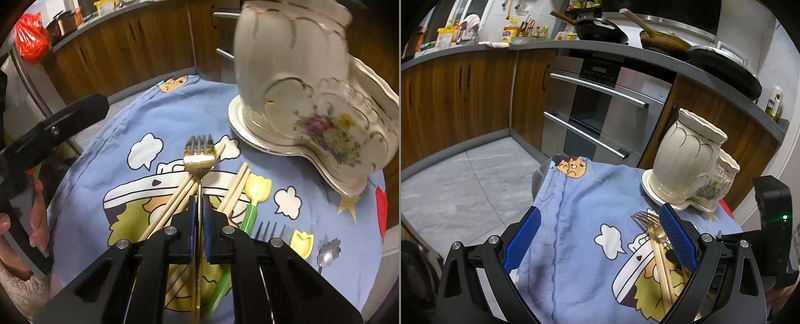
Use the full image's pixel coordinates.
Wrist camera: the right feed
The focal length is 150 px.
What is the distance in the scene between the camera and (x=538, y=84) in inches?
30.00

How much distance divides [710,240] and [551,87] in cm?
85.8

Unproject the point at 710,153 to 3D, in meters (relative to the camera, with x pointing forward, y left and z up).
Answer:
(0.165, -0.145, 0.015)

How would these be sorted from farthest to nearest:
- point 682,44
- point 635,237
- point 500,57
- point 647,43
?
point 500,57 → point 647,43 → point 682,44 → point 635,237

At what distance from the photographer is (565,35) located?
1018 mm

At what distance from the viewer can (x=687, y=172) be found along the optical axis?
0.182 m

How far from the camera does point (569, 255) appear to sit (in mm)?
137

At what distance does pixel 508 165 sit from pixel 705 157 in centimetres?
107.1

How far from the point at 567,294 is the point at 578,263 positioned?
37 mm

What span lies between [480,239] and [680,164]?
793 millimetres

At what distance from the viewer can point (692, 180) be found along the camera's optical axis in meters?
0.185

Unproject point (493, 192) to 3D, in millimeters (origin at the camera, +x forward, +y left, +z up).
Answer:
(708, 610, -158)

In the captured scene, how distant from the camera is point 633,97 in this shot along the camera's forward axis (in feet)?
1.670

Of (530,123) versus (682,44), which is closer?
(682,44)

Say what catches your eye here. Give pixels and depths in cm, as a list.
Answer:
- oven [601, 112]: 60.9 cm
- fork [648, 219]: 21.1 cm

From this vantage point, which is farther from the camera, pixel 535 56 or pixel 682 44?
pixel 535 56

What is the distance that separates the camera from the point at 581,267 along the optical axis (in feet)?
0.424

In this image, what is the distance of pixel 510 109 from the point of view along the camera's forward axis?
1030mm
